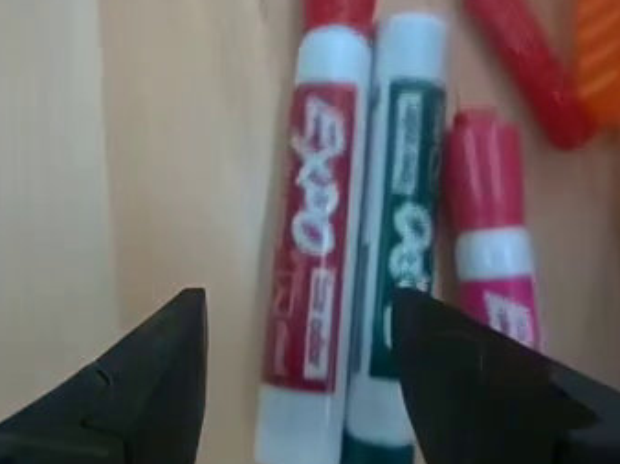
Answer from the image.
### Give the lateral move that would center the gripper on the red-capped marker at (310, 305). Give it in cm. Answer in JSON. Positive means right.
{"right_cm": 0.3}

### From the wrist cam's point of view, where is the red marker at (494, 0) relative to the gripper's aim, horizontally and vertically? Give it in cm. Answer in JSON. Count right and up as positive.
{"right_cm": 5.1, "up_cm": 5.1}

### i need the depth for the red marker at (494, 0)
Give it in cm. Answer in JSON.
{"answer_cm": 14.5}

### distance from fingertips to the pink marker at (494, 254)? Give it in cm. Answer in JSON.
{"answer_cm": 5.0}

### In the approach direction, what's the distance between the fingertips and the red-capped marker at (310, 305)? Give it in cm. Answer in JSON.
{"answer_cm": 1.1}

